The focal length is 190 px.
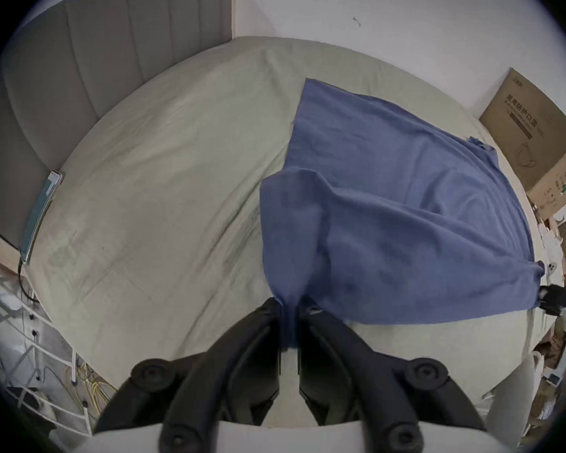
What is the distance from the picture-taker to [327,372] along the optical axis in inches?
2.33

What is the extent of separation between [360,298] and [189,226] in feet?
0.484

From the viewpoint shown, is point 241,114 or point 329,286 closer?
point 329,286

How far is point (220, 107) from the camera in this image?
0.224 meters

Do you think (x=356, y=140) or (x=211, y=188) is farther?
(x=356, y=140)

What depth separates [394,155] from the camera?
205 millimetres

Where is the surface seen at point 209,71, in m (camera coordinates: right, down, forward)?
(-0.167, -0.344, 0.301)

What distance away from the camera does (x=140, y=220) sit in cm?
14.2

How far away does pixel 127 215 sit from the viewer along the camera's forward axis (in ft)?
0.467

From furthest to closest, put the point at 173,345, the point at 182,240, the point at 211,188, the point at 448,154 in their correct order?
the point at 448,154 → the point at 211,188 → the point at 182,240 → the point at 173,345

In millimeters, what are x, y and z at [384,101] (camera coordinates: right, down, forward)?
(204, -252, 285)

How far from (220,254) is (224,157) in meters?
0.104

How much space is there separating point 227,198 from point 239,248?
0.047 metres

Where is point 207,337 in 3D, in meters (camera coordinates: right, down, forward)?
(-0.053, 0.078, 0.110)

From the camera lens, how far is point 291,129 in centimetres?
20.7

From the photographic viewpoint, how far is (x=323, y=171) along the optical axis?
0.180m

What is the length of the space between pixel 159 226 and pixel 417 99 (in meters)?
0.636

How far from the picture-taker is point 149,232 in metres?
0.138

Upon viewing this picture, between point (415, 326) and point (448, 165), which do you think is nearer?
point (415, 326)

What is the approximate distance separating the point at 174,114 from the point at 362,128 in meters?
0.279

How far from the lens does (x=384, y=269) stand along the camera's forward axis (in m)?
0.136

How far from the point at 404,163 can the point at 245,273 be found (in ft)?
0.745

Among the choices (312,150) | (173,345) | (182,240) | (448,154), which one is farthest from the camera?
(448,154)
